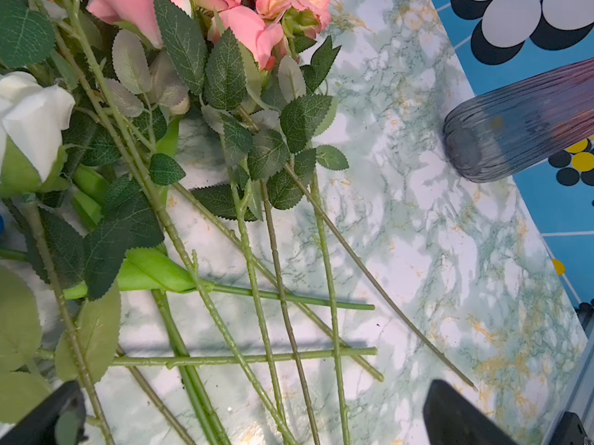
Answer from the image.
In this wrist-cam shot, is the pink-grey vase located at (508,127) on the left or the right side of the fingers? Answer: Right
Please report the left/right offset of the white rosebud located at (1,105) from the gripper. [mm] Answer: Left 120 millimetres
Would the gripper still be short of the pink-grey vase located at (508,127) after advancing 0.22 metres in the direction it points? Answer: Yes
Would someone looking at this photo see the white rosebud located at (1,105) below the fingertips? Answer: No
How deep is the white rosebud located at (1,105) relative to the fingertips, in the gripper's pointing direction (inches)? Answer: Approximately 4.3 inches
